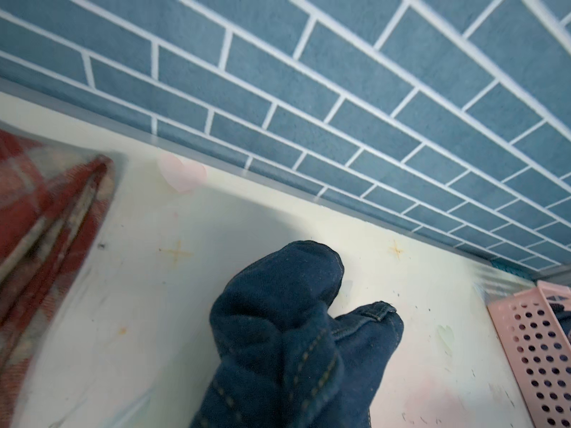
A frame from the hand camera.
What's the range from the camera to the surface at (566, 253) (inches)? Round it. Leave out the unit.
20
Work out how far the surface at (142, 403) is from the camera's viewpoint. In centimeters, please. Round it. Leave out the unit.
17
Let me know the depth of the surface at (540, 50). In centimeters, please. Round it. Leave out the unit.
23
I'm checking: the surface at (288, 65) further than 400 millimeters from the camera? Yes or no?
no
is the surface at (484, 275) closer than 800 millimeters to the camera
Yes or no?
yes
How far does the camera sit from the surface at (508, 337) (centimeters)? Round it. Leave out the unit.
39
